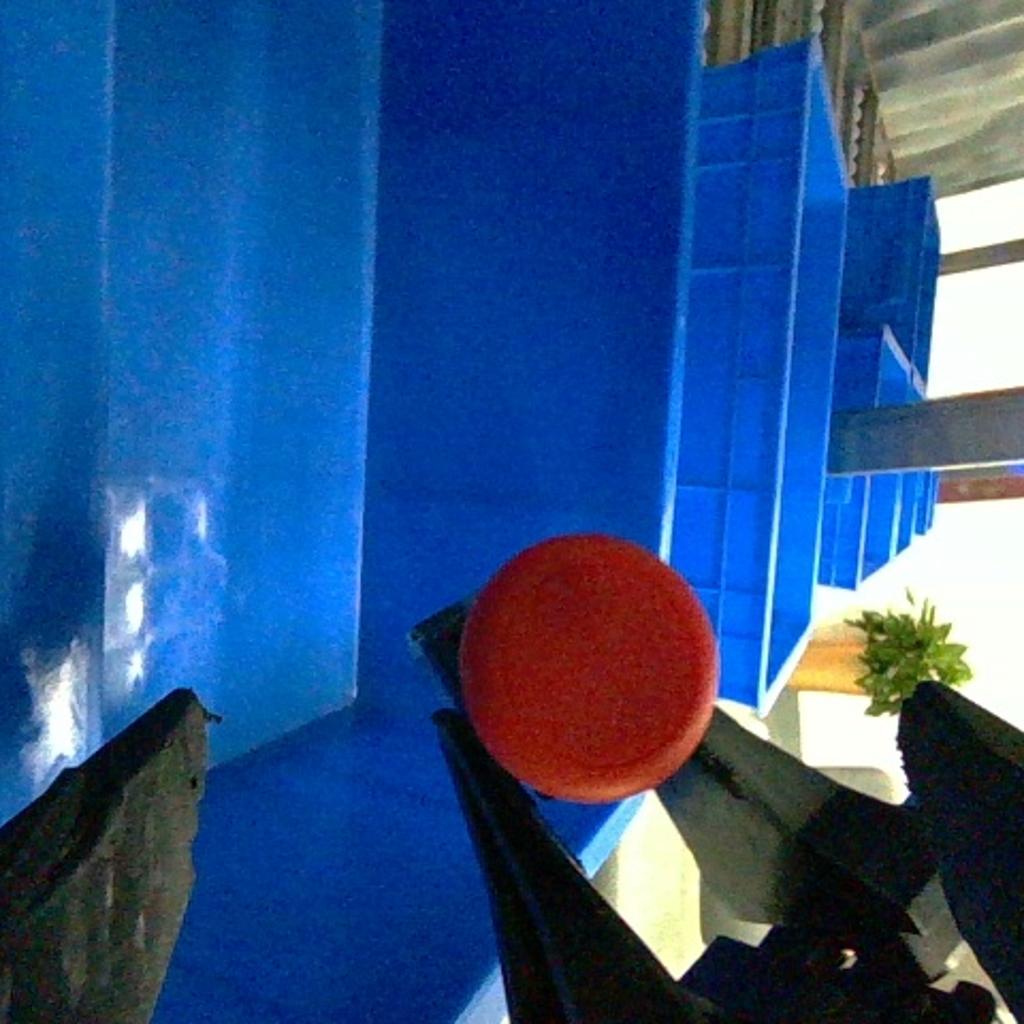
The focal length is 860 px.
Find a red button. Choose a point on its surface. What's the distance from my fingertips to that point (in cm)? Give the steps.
Where the fingertips would meet: pixel (534, 702), depth ≈ 10.2 cm
Red button: pixel (587, 660), depth ≈ 11.3 cm
Forward = object depth − fingertip depth = 11.3 − 10.2 = 1.1 cm
Right of the fingertips ≈ 0.8 cm
Down from the fingertips ≈ -0.3 cm
Total distance = √(forward² + right² + down²) = √(1.1² + 0.8² + (-0.3)²) = 1.4 cm
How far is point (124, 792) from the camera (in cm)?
7.9
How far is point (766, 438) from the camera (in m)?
0.520
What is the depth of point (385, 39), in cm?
43.6
